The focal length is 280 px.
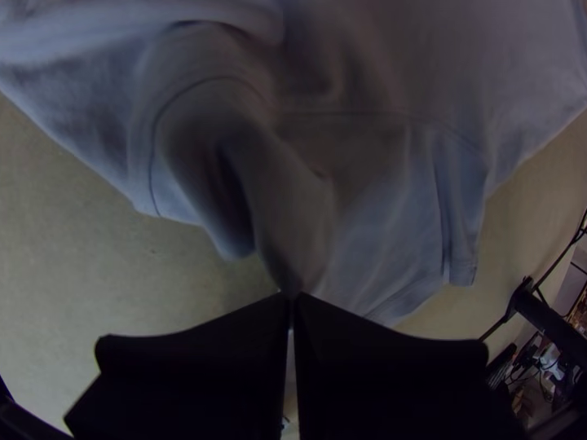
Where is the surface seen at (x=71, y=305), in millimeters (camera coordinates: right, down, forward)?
(-109, 42, 102)

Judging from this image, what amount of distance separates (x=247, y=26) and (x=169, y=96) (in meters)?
0.037

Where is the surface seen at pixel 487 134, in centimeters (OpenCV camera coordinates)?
(11.7, -5.2, 13.5)

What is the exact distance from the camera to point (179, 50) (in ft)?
0.249

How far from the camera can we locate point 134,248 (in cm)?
10.4

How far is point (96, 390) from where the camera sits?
32mm

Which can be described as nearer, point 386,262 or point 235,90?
point 235,90

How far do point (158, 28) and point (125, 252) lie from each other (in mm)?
89

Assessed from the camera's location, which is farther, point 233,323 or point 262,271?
point 262,271

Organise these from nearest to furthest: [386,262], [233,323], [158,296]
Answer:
1. [233,323]
2. [158,296]
3. [386,262]

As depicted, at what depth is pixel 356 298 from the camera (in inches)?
5.93

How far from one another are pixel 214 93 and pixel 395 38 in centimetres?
8.5

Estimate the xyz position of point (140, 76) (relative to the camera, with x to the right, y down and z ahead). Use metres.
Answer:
(-0.053, -0.050, 0.078)

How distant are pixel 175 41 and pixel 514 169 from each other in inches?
8.42

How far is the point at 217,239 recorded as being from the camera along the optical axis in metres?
0.102

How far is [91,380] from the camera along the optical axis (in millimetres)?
121

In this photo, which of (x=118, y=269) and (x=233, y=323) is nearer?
(x=233, y=323)

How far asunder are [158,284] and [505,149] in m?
0.219

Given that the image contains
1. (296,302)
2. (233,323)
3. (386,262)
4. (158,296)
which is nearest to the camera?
(233,323)

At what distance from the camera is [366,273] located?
143mm

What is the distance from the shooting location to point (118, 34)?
68 mm

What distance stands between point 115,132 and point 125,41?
0.034m

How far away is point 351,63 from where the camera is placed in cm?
10.2
